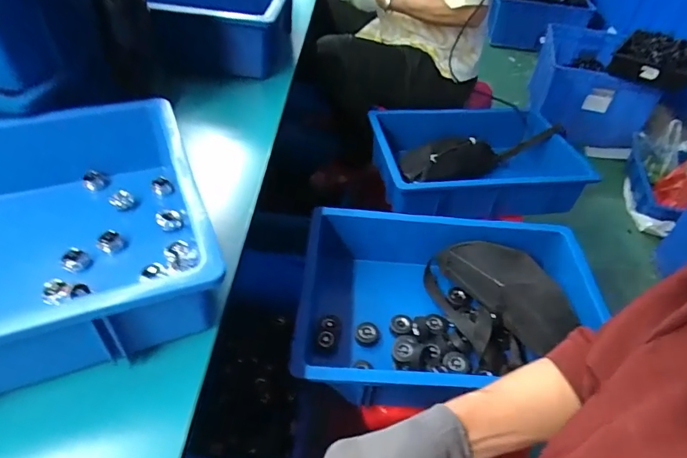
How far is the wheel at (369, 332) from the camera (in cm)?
70.0
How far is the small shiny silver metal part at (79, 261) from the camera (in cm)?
45.3
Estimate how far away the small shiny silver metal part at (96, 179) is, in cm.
54.5
